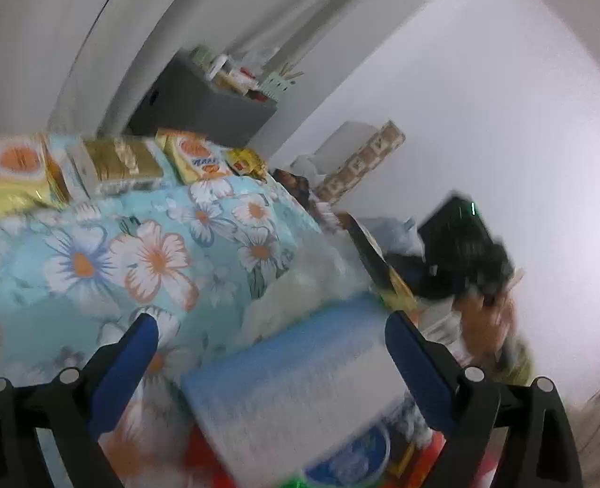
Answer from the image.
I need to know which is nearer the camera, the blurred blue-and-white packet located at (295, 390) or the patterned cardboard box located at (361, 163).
Closer: the blurred blue-and-white packet

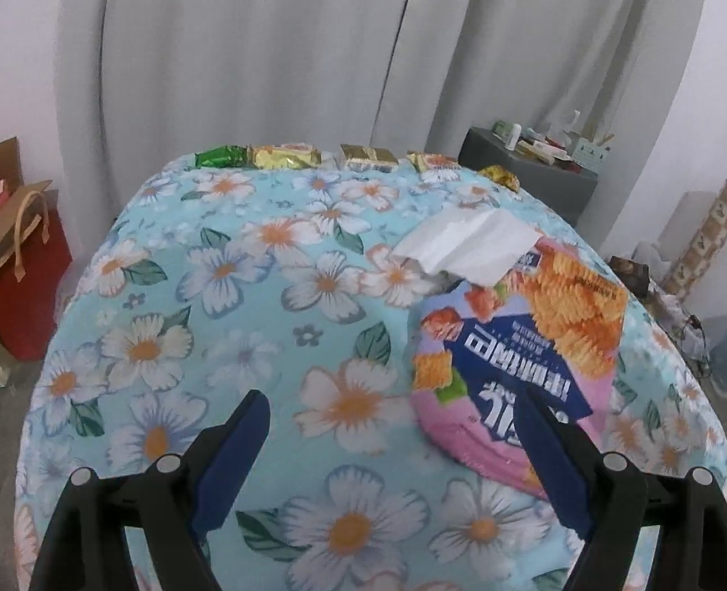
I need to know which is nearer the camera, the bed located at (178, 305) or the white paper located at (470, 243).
Closer: the bed

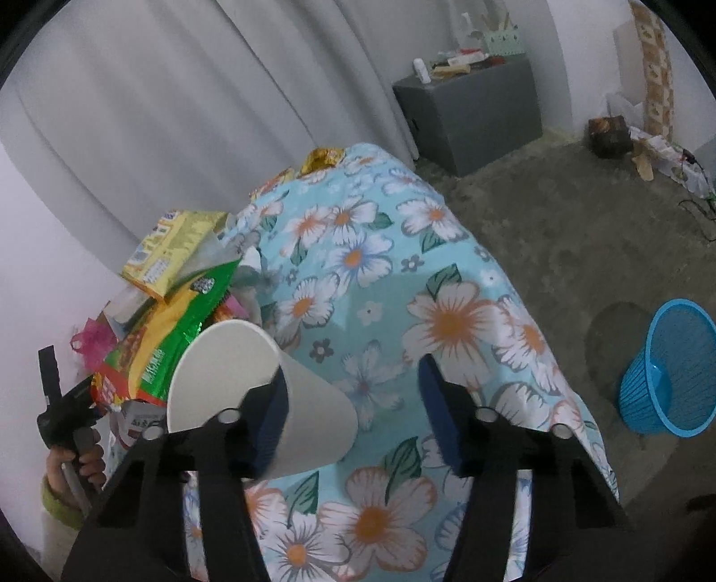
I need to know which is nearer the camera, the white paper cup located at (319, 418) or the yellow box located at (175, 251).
Closer: the white paper cup

